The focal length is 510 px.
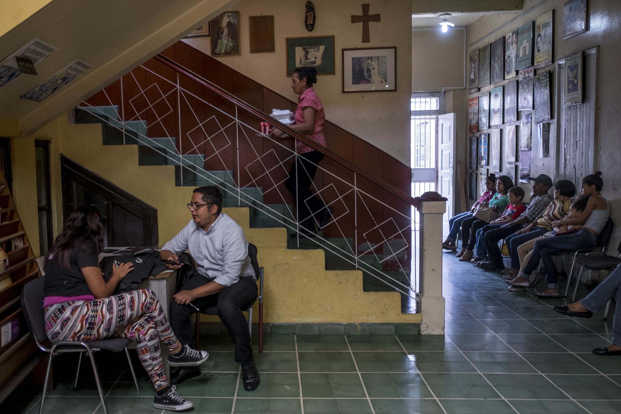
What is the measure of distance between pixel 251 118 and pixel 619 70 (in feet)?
12.1

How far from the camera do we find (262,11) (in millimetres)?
5488

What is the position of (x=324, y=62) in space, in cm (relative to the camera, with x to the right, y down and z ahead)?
(15, -157, 553)

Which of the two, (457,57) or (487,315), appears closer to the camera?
(487,315)

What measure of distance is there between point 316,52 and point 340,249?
244cm

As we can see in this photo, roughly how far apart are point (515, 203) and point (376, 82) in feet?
8.14

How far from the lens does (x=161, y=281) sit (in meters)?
3.14

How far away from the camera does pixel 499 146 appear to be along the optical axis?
307 inches

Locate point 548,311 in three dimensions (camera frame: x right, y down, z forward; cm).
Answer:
(214, 94, 457)

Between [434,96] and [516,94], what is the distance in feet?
7.78

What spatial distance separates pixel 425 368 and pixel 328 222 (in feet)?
7.61

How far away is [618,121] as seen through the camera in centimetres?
498

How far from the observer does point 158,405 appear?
110 inches

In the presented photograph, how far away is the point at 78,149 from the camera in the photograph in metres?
4.08

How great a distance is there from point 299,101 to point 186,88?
1.57 meters

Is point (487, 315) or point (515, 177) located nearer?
point (487, 315)

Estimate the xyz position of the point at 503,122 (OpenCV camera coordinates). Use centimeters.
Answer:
(290, -126, 763)

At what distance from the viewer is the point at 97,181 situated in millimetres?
4070

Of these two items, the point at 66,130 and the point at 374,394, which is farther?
the point at 66,130

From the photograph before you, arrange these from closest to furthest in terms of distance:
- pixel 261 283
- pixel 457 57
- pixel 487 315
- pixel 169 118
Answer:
1. pixel 261 283
2. pixel 487 315
3. pixel 169 118
4. pixel 457 57

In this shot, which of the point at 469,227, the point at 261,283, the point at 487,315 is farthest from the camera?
the point at 469,227

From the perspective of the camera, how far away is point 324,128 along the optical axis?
5.51 metres

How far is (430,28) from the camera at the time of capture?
354 inches
